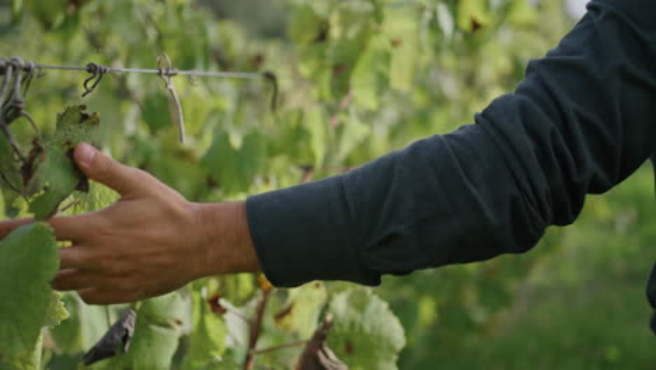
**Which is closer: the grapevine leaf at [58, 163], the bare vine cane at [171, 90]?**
grapevine leaf

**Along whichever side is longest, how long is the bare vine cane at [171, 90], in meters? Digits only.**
0.08

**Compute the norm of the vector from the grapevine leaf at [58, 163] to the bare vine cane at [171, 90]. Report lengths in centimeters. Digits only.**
18

